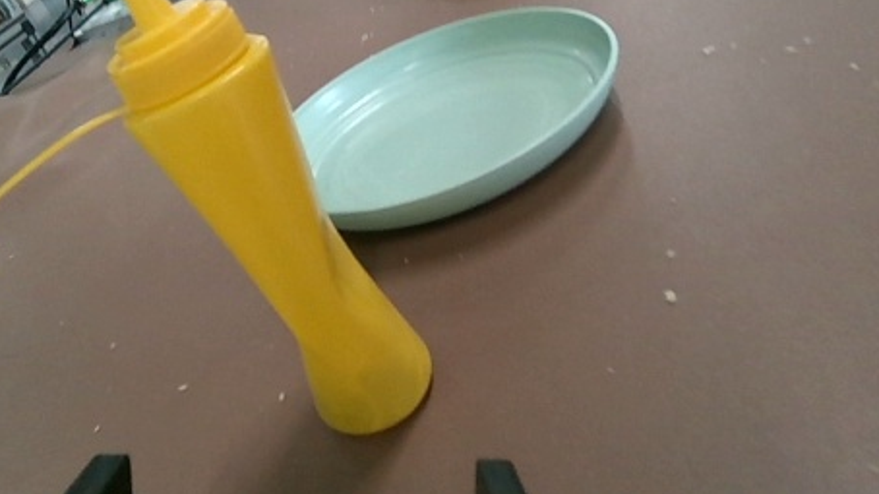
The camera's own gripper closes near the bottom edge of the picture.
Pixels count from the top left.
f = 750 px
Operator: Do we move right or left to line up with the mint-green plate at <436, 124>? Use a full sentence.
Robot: The mint-green plate at <436, 124> lies to the gripper's right.
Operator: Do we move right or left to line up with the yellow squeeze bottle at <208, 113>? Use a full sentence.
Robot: The yellow squeeze bottle at <208, 113> lies to the gripper's left.
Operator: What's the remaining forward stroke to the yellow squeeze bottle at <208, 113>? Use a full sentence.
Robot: In the pointing direction, the distance still to close between the jaws and the yellow squeeze bottle at <208, 113> is 39 millimeters.
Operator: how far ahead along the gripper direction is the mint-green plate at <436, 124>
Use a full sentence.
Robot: The forward offset of the mint-green plate at <436, 124> from the gripper's fingertips along the gripper's axis is 269 millimeters.
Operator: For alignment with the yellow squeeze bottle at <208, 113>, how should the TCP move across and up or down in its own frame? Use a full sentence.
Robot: The alignment correction needed for the yellow squeeze bottle at <208, 113> in the end effector's frame is 27 millimeters to the left and 82 millimeters up.
